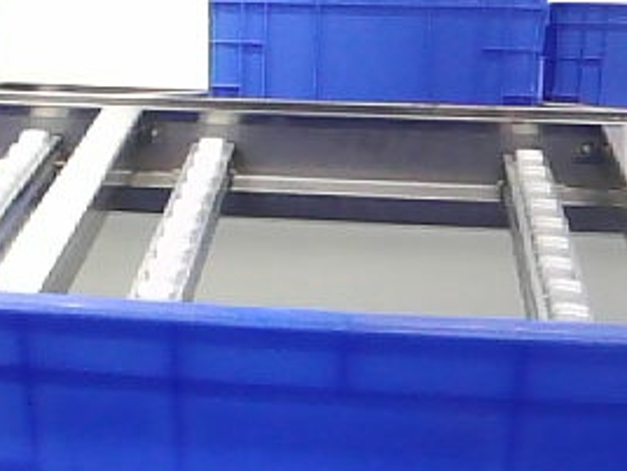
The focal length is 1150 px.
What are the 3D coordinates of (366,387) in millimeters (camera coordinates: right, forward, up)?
(21, 469, -62)

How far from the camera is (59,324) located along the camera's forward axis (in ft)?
1.526

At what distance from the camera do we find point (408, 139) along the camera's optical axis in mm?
1132

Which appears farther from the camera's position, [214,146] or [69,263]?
[214,146]

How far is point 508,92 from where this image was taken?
148.6cm

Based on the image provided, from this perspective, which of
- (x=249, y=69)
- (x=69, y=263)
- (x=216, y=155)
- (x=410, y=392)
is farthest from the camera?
(x=249, y=69)

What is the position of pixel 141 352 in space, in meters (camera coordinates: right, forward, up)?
(-0.071, 0.468, -0.048)

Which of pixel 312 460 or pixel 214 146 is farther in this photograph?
pixel 214 146

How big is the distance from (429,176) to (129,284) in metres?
0.362

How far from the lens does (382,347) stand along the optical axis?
46.0 centimetres

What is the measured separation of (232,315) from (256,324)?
11 mm

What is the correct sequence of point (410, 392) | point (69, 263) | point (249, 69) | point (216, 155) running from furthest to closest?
point (249, 69), point (216, 155), point (69, 263), point (410, 392)

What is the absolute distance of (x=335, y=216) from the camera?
44.55 inches

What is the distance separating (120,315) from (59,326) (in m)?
0.026

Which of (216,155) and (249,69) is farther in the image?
(249,69)

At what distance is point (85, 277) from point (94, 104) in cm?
28.6

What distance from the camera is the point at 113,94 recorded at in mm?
1183

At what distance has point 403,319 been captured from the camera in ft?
1.530

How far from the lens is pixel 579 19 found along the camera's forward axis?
1.791 meters

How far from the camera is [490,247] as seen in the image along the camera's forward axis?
1.070 metres

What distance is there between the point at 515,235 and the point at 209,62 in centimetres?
64.4

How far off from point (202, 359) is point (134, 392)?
3.5 centimetres

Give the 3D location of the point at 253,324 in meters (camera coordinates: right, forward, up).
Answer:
(-0.024, 0.461, -0.036)
